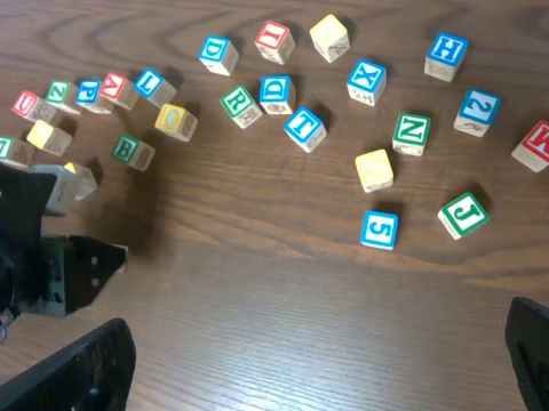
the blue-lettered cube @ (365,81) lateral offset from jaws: 55 millimetres right.
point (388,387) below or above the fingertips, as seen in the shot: Below.
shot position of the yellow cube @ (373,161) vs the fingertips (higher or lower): Higher.
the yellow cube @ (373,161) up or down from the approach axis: Down.
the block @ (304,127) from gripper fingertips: 301 millimetres.
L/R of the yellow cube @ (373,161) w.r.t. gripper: Right.
